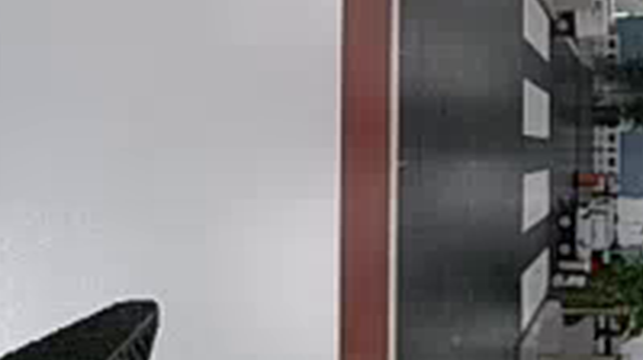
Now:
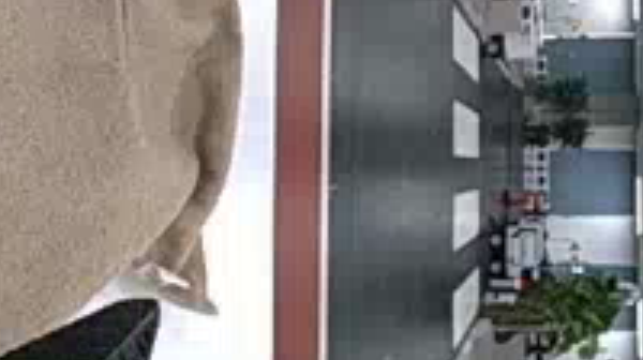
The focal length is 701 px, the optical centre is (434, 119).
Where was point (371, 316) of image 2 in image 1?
[439, 296]
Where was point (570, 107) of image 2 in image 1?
[641, 87]
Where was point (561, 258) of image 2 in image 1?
[631, 241]
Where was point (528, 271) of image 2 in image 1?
[598, 254]
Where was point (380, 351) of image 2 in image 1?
[448, 331]
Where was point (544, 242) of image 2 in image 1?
[615, 225]
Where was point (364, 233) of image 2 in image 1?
[432, 212]
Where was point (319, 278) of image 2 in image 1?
[388, 255]
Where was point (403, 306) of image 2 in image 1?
[471, 287]
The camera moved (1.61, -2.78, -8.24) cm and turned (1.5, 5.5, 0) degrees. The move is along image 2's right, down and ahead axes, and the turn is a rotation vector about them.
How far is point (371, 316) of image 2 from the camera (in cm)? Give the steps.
Match in image 1: (439, 296)
Lens distortion: small
Without the rotation = (439, 296) rotated by (-1.5, -5.5, 0) degrees = (371, 316)
Disparity in x = 371 - 371 = 0 px, too small to triangulate
Depth by eye ≈ 397.3 cm
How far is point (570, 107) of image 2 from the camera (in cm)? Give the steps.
Match in image 1: (641, 87)
Lens distortion: small
Without the rotation = (641, 87) rotated by (-1.5, -5.5, 0) degrees = (570, 106)
Disparity in y = 106 - 107 = -1 px, too small to triangulate
Depth by eye ≈ 1061.2 cm
